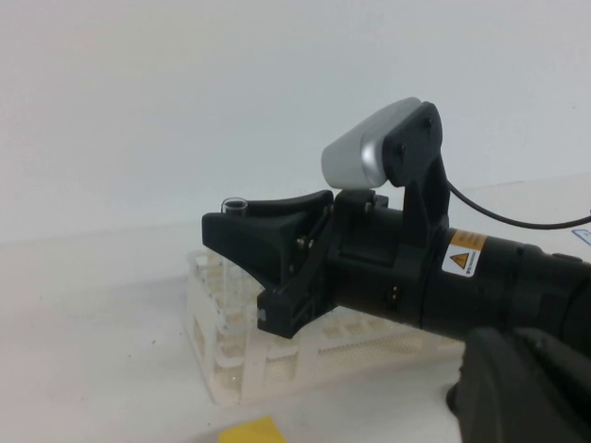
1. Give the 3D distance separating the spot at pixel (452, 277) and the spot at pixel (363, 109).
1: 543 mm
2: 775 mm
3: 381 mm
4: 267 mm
3
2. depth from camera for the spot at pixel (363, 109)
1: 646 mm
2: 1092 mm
1
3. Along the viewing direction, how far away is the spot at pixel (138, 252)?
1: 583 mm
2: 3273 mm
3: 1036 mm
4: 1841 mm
1
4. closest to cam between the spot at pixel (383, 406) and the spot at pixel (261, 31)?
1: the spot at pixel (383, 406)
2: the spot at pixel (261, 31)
1
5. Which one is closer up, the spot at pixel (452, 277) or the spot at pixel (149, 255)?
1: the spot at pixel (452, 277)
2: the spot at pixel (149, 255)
1
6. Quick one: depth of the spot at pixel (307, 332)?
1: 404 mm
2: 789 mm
1
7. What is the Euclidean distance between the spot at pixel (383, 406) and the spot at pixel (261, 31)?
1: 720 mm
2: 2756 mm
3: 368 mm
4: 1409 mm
3
